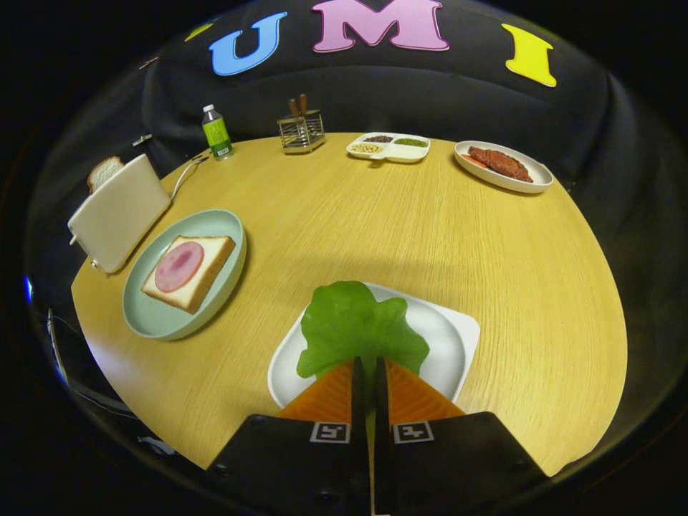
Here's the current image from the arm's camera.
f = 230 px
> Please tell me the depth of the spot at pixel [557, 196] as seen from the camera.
About 30.5 cm.
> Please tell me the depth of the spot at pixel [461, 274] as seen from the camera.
About 22.5 cm.
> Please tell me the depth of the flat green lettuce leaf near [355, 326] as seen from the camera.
About 16.6 cm.
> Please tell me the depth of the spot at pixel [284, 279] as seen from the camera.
About 25.0 cm.
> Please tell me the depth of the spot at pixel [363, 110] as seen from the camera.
About 53.7 cm.
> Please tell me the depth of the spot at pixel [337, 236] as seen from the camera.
About 28.4 cm.
